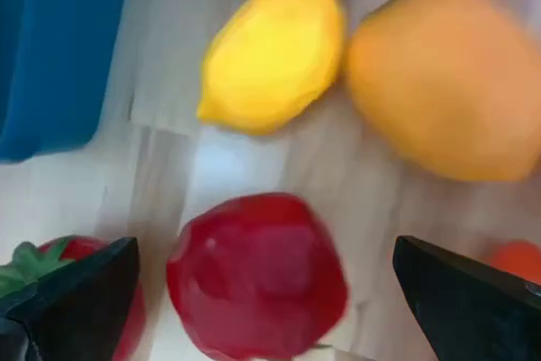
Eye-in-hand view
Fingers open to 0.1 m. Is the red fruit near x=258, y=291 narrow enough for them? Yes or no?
Yes.
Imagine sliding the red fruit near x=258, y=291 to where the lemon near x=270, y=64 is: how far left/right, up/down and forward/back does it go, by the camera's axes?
0.005 m to the right, 0.078 m up, 0.011 m forward.
